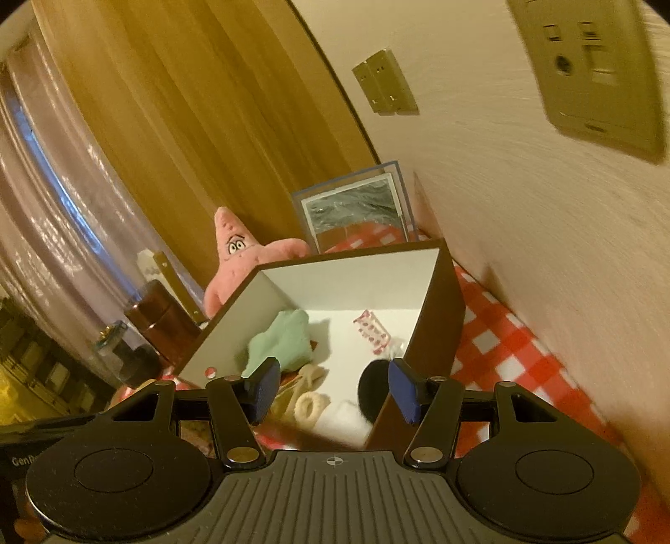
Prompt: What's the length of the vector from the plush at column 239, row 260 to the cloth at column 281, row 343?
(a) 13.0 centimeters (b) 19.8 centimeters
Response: (b)

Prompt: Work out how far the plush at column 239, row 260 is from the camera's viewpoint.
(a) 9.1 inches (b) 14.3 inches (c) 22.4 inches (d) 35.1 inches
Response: (c)

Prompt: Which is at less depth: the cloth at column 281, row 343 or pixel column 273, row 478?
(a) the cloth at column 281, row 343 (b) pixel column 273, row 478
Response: (b)

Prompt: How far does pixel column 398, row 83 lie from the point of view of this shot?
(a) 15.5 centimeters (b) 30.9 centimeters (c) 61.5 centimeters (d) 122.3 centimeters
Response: (b)

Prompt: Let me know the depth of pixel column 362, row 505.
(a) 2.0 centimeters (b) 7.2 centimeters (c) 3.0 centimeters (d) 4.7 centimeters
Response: (d)

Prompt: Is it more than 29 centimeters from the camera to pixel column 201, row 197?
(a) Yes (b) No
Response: (a)

